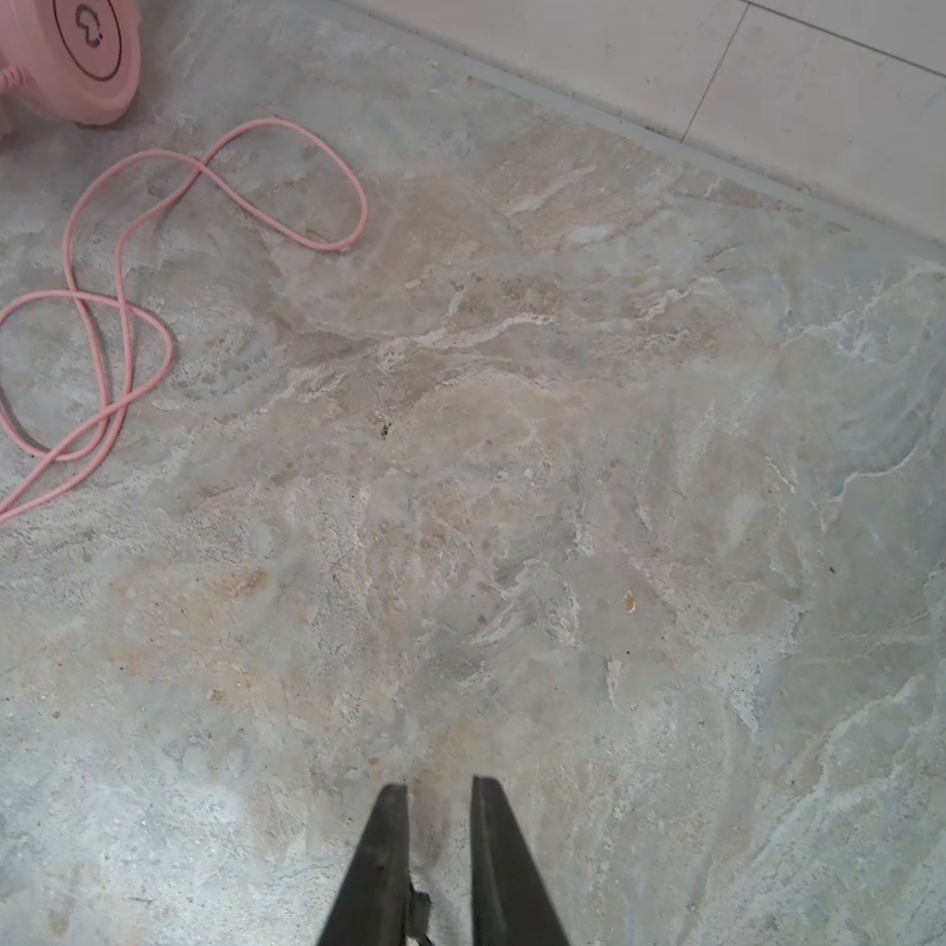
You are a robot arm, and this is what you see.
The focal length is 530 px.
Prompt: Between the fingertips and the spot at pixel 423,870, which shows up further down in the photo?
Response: the spot at pixel 423,870

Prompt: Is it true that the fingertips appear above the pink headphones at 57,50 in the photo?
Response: no

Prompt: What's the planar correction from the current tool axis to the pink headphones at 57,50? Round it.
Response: left: 22 centimeters / up: 17 centimeters

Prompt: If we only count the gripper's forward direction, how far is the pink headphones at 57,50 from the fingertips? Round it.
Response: 35 centimeters

